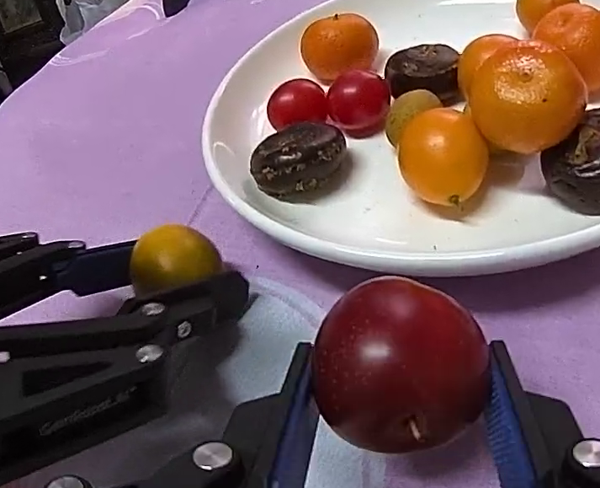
estimated depth of point (392,345): 9.8 cm
point (236,147) vs point (188,348) closest: point (188,348)
distant one of point (561,369), point (315,293): point (315,293)
point (358,313) camera range: 10.6 cm
point (406,462) range from camera: 14.3 cm
point (315,293) / point (392,345) distance: 10.1 cm
